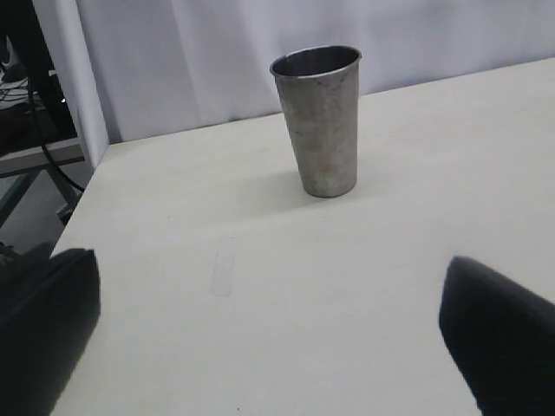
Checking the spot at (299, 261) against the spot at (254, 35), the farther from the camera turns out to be the spot at (254, 35).
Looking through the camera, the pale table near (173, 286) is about 39.3 cm away.
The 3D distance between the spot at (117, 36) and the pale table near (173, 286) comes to 39.4 cm.
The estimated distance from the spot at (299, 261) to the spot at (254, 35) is 37.3 cm.
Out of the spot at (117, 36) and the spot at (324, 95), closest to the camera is the spot at (324, 95).
